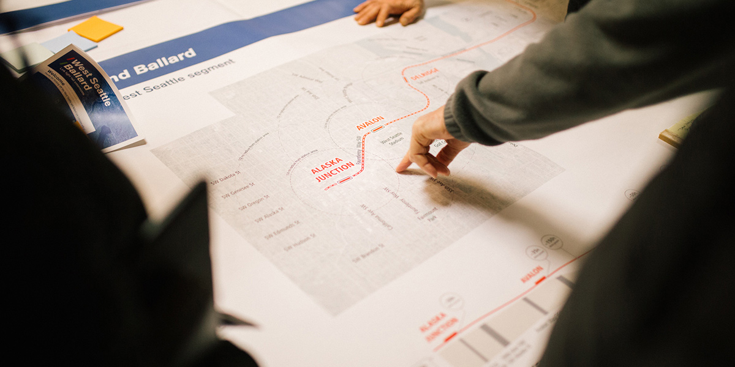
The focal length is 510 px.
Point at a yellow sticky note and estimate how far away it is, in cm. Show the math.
Pixel: (95, 29)
Edges: (69, 29), (122, 29)
Size in pixels = 122 − 69 = 53 px
Actual size ≈ 8.8 cm
Depth = focal length × actual size / size in pixels = 510 × 8.8 / 53 = 84.7 cm
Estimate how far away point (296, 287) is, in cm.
50.9
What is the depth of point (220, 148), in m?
0.66
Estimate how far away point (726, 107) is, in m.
0.30
